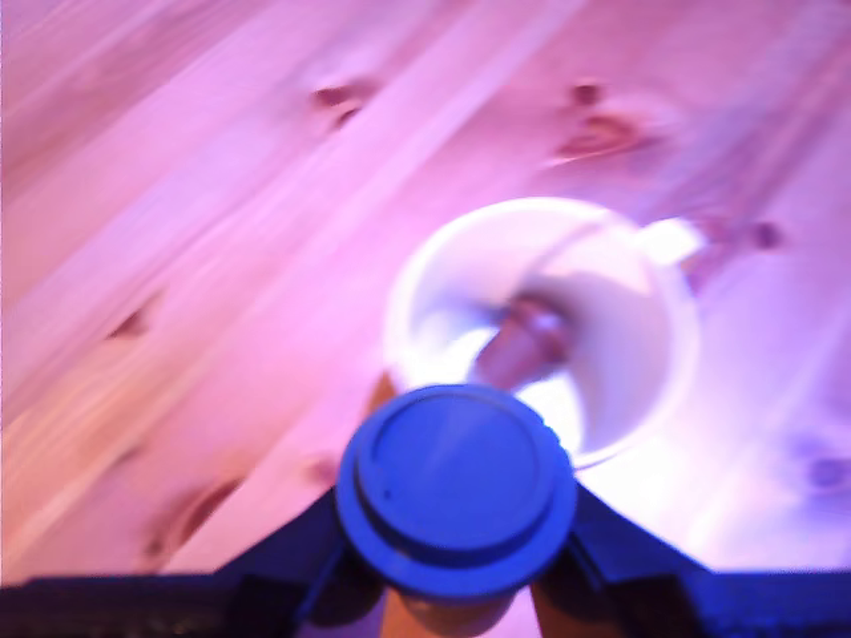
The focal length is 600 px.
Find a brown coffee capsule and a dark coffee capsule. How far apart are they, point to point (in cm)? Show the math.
Brown coffee capsule: at (528, 344), depth ≈ 22.1 cm
Dark coffee capsule: at (455, 485), depth ≈ 7.8 cm
Offset in the image plane ≈ 3.6 cm
Depth offset = 22.1 − 7.8 = 14.3 cm
Distance = √(offset in the image plane² + depth offset²) = √(3.6² + 14.3²) = 14.7 cm
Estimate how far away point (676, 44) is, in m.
0.31
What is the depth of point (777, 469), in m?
0.23
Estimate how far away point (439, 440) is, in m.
0.08
